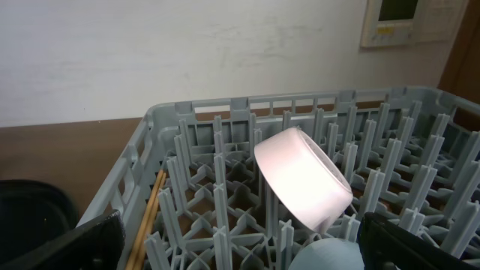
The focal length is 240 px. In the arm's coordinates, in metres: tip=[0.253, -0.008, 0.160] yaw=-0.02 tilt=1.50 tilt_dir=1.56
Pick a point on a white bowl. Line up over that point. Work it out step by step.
White bowl: at (307, 182)
Going straight down, the gripper lands: below the picture
Offset right in the picture ≈ 0.058 m
Offset up in the picture ≈ 0.106 m
Picture right, in the arm's axes = (cos(yaw), sin(yaw)) = (cos(-0.02), sin(-0.02)) = (1.000, -0.020)
Picture up, in the arm's axes = (-sin(yaw), cos(yaw)) = (0.020, 1.000)
Move = offset right · picture right + offset up · picture up = 0.058 · (1.000, -0.020) + 0.106 · (0.020, 1.000) = (0.060, 0.105) m
Target = tip + move = (0.253, -0.008) + (0.060, 0.105) = (0.313, 0.097) m
Distance to move = √(0.060² + 0.105²) = 0.121 m
Lined up to begin with (within 0.02 m)? 0.121 ≥ 0.02, so no
